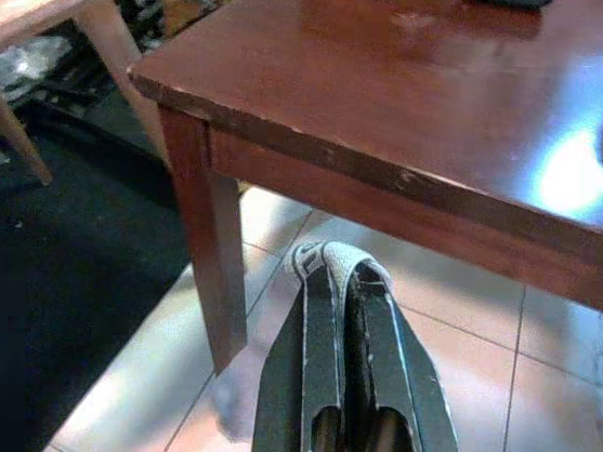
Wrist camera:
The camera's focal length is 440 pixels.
Question: Taking 0.17 m as the threshold, is the point at (539, 212) beyond it from the camera?
(A) Yes
(B) No
Answer: (A)

Question: Find the distance between the point at (539, 212) and the point at (264, 106).
(A) 0.099 m
(B) 0.070 m
(C) 0.141 m
(D) 0.199 m
Answer: (D)

Question: Please estimate how far the point at (435, 394) lies from the point at (217, 164).
(A) 0.753 m
(B) 0.345 m
Answer: (B)

Question: Where along the depth axis is the point at (415, 402), counting from the camera?
(A) 0.128 m
(B) 0.241 m
(C) 0.036 m
(D) 0.068 m
Answer: (D)

